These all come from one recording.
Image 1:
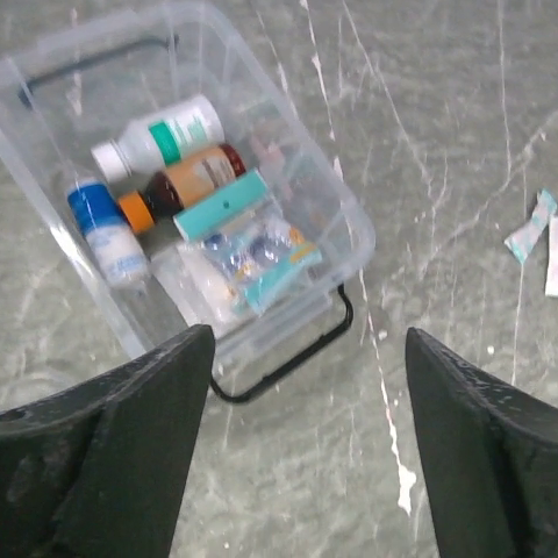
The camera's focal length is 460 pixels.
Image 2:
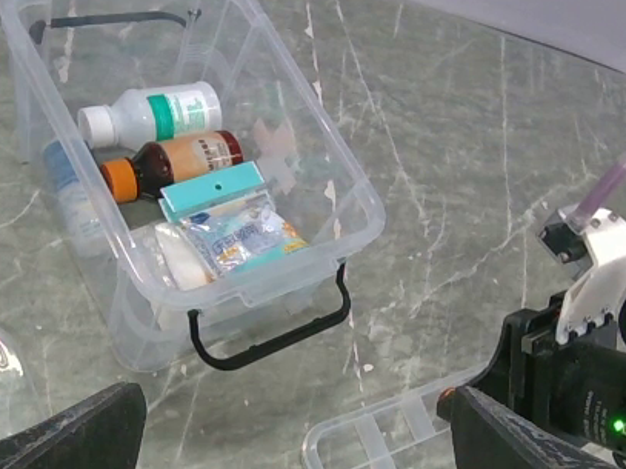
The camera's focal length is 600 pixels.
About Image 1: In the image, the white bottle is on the left.
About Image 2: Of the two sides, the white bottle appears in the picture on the left.
